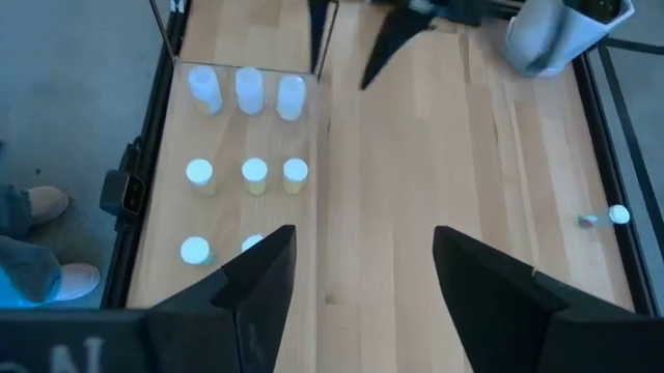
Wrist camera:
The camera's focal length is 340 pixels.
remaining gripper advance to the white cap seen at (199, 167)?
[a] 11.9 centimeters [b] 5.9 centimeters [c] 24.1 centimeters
c
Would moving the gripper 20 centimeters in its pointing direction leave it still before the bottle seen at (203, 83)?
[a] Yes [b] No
a
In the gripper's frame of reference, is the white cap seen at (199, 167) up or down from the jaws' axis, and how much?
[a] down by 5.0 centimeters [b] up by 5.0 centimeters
a
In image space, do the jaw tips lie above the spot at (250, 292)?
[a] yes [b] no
a
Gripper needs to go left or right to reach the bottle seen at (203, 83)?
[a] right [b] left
b
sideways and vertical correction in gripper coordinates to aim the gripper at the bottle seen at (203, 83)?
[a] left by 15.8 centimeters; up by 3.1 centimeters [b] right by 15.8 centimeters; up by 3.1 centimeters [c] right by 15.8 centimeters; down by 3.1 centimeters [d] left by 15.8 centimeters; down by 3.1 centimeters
a
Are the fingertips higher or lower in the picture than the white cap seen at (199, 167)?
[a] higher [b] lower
b
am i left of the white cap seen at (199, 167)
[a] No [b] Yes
a
